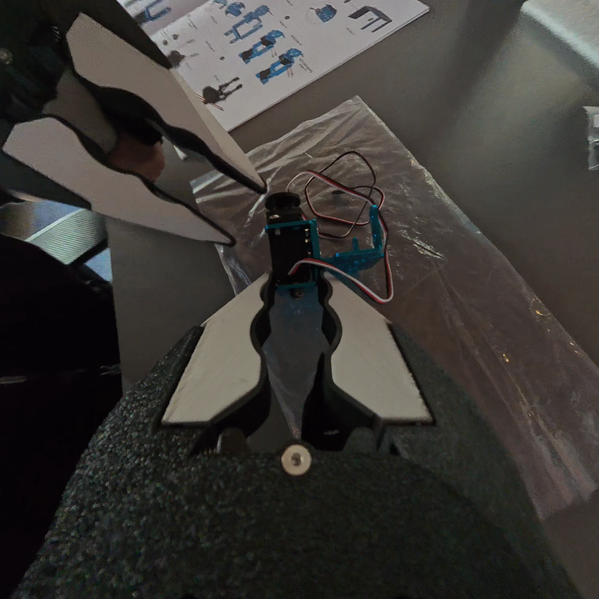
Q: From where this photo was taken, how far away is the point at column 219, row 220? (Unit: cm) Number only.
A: 22
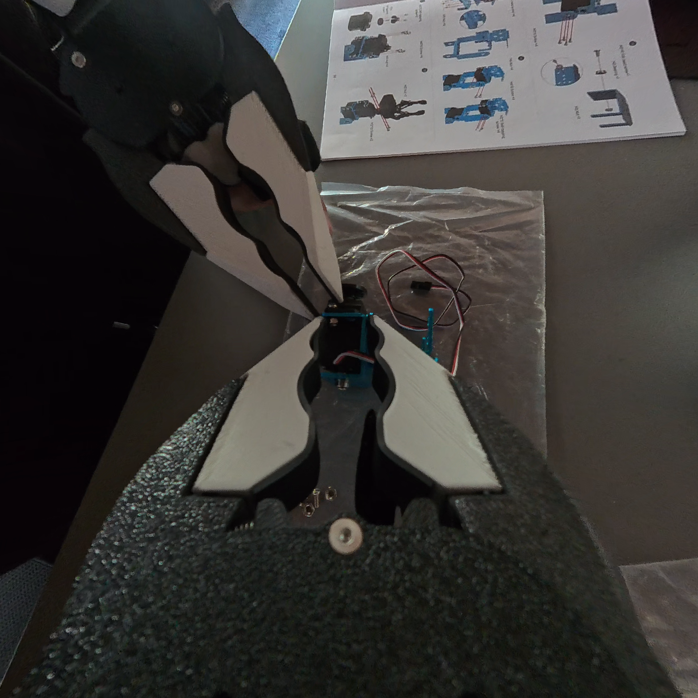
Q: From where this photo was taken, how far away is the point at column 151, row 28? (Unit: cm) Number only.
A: 12
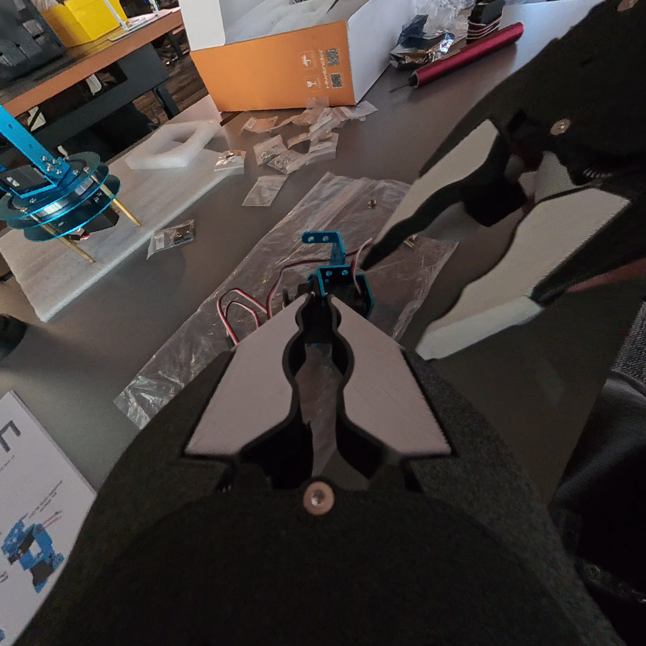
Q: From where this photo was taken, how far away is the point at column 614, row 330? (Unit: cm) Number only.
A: 16
